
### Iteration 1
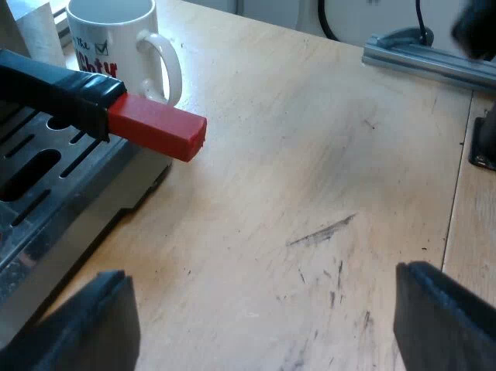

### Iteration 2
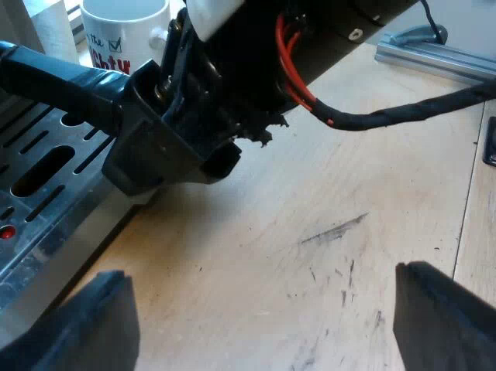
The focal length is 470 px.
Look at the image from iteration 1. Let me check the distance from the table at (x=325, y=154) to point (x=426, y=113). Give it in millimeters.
About 139mm.
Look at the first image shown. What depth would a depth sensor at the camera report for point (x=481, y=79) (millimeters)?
About 537mm.

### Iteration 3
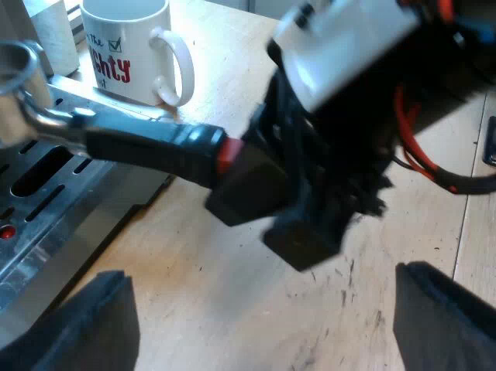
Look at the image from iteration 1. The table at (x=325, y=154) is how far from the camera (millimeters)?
Close to 456mm.
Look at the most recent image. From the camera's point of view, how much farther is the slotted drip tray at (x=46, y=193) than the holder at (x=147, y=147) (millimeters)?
Around 84mm deeper.

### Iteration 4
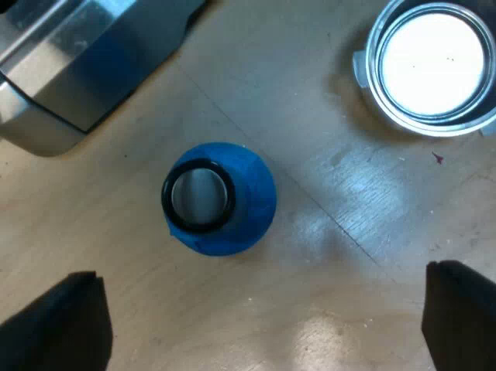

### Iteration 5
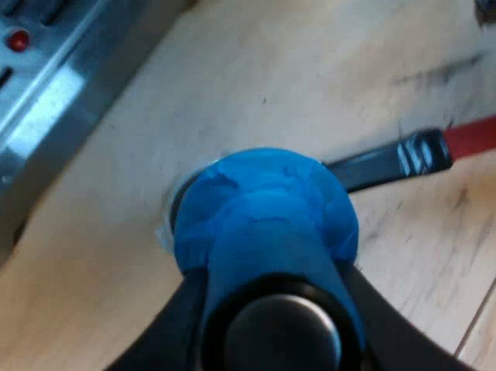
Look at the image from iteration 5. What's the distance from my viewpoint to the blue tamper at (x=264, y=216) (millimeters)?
Roughly 104mm from the viewpoint.

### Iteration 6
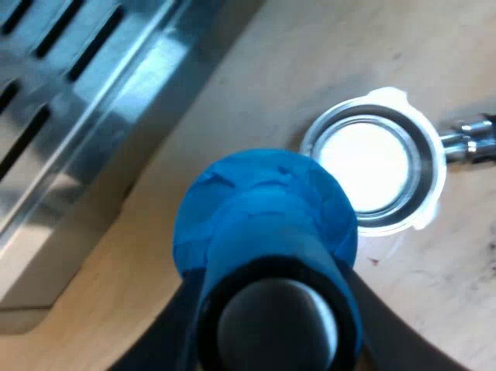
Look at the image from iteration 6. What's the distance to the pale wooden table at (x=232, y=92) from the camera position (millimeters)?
Maybe 240mm.
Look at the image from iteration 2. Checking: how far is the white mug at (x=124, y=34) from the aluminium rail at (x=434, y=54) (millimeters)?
About 348mm, straight-line.
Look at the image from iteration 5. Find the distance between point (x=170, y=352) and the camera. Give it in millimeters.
75mm, roughly.
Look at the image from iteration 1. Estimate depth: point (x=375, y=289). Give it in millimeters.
354mm.
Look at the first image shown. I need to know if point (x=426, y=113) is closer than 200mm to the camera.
No
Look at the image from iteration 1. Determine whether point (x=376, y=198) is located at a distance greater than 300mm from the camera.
Yes
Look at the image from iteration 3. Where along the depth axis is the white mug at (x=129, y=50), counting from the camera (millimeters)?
I'd estimate 433mm.
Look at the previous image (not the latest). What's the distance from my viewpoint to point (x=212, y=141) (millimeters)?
The depth is 274mm.
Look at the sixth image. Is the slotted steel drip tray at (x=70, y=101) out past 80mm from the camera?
Yes
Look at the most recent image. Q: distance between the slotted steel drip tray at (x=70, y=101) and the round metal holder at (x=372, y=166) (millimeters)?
Looks like 132mm.
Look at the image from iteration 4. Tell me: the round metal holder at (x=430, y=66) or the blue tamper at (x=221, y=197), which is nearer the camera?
Going with the blue tamper.
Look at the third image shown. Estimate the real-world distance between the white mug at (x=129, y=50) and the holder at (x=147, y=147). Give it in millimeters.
~232mm
